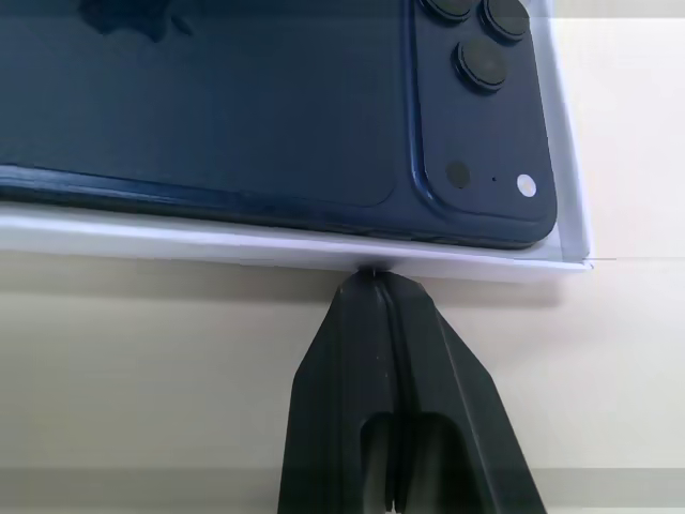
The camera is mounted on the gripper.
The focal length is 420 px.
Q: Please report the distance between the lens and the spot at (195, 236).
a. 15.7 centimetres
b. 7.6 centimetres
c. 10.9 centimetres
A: b
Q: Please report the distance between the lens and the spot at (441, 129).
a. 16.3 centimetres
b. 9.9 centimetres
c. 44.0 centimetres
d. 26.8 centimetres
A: b
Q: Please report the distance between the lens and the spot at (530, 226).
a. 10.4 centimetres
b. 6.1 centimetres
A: a
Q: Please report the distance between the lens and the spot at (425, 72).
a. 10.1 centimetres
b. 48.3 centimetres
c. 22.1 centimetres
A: a
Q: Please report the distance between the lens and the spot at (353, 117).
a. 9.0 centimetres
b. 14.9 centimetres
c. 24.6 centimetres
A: a
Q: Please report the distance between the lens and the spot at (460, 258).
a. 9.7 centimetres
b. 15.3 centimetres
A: a
